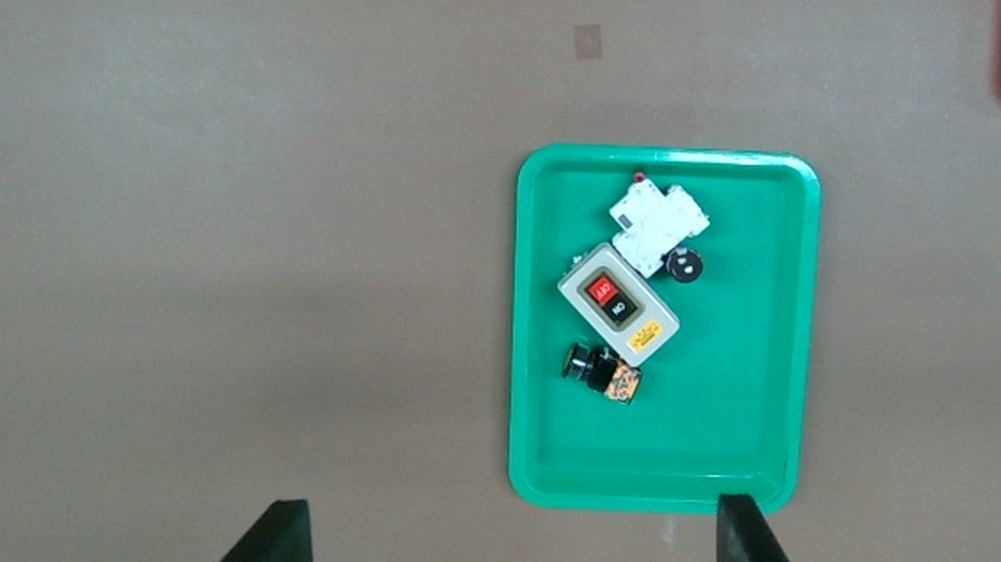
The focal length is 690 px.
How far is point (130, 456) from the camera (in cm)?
65.7
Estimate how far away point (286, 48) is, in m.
0.608
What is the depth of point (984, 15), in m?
0.600
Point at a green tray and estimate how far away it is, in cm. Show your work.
Location: (710, 428)
Edge pixels: (654, 509), (671, 150)
Size in the image = √((671 − 654)² + (509 − 150)²) = 359 px
Real size ≈ 32.6 cm
Distance from the camera = focal length × real size / size in the image = 690 × 32.6 / 359 = 62.7 cm
